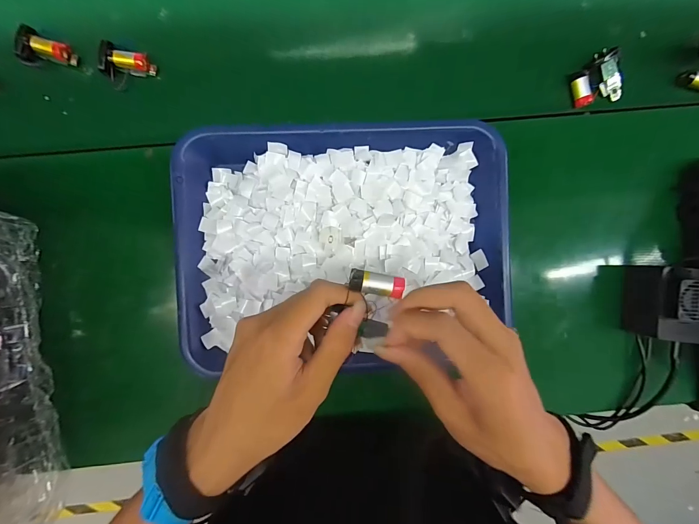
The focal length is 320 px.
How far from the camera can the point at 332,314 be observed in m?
0.213

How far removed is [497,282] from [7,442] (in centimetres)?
48.9

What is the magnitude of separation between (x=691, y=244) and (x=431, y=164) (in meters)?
0.318

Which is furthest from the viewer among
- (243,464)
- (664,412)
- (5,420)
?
(664,412)

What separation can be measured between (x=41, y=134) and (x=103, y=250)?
0.150 metres

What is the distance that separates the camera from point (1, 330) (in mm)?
298

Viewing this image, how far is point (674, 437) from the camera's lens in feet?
3.919

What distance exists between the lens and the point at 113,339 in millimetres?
448

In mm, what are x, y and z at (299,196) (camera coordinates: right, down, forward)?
(-53, -70, 343)

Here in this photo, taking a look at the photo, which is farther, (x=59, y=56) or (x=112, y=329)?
(x=112, y=329)

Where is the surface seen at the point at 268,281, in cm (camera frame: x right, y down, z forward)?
(-8.5, 2.0, 33.9)

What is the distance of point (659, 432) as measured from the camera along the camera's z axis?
3.948 feet

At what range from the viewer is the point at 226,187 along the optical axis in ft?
1.136

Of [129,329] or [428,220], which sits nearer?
[428,220]

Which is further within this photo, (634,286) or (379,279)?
(634,286)

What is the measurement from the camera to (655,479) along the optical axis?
127.4cm

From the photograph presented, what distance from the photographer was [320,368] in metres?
0.204

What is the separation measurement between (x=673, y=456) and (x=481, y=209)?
1601 mm

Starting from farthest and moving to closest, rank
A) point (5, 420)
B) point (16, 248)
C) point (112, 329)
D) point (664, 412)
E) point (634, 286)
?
point (664, 412), point (112, 329), point (634, 286), point (16, 248), point (5, 420)

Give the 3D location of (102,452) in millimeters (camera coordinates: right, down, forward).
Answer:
(-315, 243, 412)

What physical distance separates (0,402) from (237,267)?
239 millimetres

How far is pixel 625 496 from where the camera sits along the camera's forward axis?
1.340 meters

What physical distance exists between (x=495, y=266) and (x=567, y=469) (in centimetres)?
18.6
